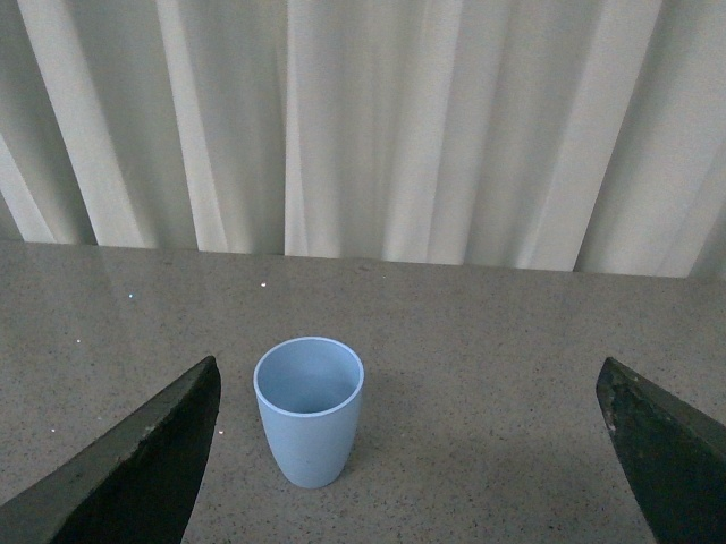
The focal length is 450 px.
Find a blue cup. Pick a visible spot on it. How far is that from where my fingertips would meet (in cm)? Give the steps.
Where the fingertips would meet: pixel (402, 373), depth ≈ 10.2 cm
Blue cup: pixel (309, 379), depth ≈ 38.5 cm
Ahead = object depth − fingertip depth = 38.5 − 10.2 = 28.3 cm
Right of the fingertips ≈ -5.4 cm
Down from the fingertips ≈ 6.4 cm
Straight-line distance = √(ahead² + right² + down²) = √(28.3² + (-5.4)² + 6.4²) = 29.5 cm
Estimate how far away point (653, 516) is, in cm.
8.4
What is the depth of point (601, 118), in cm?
54.4
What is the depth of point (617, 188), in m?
0.616
